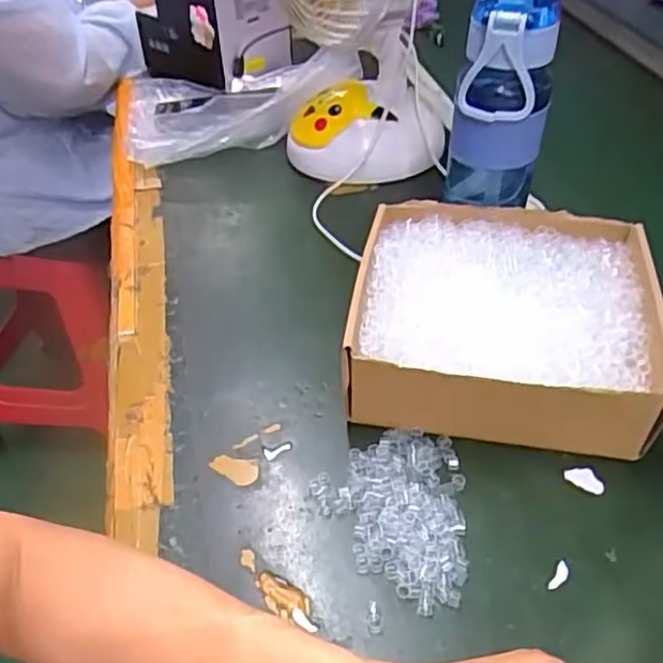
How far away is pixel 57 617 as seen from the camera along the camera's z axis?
31.5cm

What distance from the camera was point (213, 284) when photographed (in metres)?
0.624

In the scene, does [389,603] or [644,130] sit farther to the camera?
[644,130]

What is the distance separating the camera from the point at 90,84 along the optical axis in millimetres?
909

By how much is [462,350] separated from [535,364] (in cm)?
4.7

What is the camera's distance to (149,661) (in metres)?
0.310

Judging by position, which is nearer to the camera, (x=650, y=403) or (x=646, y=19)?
(x=650, y=403)

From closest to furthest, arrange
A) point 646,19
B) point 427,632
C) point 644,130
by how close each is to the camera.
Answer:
1. point 427,632
2. point 644,130
3. point 646,19

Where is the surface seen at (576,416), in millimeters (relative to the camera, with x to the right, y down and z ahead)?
(158, 57, 442)

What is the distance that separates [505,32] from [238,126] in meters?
0.362

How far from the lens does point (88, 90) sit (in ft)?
2.965

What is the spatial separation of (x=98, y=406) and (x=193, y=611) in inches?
39.04

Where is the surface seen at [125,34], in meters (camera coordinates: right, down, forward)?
(-0.279, -0.393, 0.950)

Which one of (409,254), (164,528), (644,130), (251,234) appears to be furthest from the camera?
(644,130)

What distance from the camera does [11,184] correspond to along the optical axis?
99.8 cm

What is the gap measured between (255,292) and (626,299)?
0.302 m

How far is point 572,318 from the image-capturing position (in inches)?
19.16

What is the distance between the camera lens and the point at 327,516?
42.9cm

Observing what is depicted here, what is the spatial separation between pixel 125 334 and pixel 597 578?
393mm

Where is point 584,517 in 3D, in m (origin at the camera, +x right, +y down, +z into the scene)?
(0.161, 0.121, 0.432)

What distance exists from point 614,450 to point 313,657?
262mm

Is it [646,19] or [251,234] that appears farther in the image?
[646,19]

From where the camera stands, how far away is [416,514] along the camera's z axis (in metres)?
0.418
